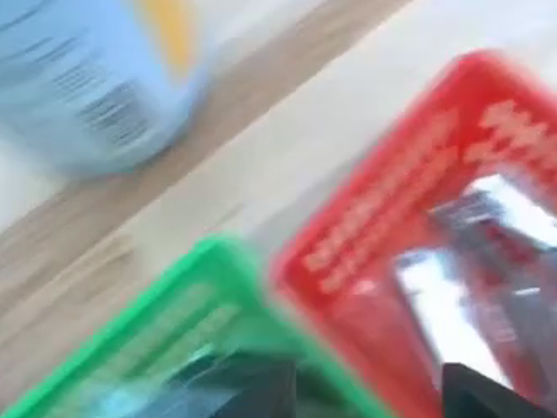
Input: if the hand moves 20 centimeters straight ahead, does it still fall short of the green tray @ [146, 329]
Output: no
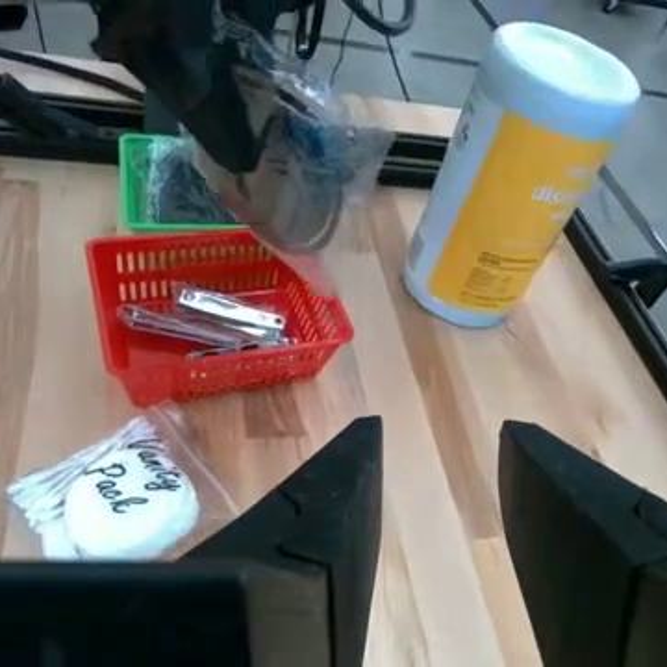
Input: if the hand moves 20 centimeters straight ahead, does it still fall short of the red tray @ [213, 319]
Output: yes
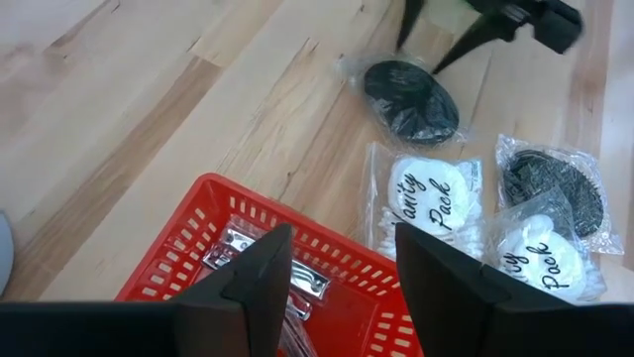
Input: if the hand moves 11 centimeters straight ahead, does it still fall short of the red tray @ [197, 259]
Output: no
